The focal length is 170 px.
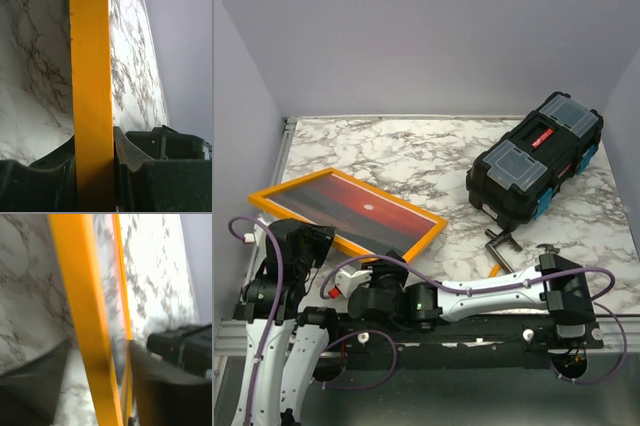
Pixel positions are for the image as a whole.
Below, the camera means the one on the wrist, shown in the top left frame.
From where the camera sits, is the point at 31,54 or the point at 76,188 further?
the point at 31,54

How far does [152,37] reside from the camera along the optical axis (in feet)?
2.309

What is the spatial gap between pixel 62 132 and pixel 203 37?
59.3cm

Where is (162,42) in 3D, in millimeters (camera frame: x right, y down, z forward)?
(228, -257, 693)

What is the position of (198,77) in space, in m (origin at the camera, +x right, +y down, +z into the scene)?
(0.373, -0.115, 0.691)

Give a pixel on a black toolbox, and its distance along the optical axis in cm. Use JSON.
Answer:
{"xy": [168, 143], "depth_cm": 42.2}

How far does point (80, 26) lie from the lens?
0.303ft

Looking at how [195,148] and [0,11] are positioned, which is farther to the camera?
[195,148]

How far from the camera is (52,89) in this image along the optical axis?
31.2 cm

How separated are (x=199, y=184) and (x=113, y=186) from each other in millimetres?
68

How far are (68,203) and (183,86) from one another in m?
0.767

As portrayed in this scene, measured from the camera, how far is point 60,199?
0.065 metres

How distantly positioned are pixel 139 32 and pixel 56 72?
39.7 cm

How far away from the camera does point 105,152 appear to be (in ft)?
0.300

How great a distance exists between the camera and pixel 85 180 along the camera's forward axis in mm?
90

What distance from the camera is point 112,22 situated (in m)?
0.467

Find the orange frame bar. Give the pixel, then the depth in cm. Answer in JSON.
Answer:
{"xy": [91, 88], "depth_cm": 9.3}

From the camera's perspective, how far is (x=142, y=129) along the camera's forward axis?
610mm

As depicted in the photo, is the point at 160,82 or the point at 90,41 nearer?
the point at 90,41
